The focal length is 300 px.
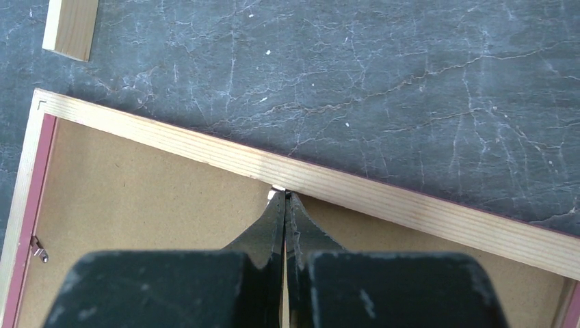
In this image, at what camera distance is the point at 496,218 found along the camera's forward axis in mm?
125

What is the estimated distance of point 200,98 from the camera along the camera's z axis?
18.5 centimetres

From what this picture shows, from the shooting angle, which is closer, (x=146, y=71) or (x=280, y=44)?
(x=280, y=44)

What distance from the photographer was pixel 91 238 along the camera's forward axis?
20.5 centimetres

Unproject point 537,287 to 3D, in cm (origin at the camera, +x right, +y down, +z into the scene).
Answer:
(10.6, 5.2, 12.4)

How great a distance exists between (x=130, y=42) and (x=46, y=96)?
69 mm

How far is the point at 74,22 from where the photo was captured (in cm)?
20.3

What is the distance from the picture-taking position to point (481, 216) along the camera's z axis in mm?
126

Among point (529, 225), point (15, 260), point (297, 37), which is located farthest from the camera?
point (15, 260)

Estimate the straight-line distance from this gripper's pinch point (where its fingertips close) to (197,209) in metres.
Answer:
0.06

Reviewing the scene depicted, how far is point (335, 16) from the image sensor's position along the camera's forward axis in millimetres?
159

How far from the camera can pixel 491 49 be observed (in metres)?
0.14

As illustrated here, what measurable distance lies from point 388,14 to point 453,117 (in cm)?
6.2

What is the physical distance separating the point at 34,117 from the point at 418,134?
0.25m

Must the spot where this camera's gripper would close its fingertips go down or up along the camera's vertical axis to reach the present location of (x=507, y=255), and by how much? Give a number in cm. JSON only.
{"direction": "down", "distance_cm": 2.1}

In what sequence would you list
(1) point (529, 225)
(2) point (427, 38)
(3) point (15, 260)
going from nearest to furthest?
1. (1) point (529, 225)
2. (2) point (427, 38)
3. (3) point (15, 260)

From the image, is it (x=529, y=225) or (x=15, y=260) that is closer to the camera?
(x=529, y=225)

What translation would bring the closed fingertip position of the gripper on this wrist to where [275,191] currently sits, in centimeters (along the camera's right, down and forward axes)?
(-0.5, -0.3, 0.6)

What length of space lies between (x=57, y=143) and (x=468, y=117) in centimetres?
26.4

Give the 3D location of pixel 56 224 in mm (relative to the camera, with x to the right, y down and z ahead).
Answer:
(-170, 43, 214)

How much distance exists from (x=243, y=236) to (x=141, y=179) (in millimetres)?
130

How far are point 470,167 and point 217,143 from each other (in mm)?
130

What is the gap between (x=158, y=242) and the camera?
18.7 cm

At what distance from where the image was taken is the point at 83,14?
0.21m

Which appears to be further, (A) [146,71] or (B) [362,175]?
(A) [146,71]

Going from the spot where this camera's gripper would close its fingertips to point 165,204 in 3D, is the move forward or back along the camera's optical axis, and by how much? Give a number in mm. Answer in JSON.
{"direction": "forward", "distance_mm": 36}

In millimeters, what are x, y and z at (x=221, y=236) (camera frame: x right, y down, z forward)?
(-39, 42, 173)
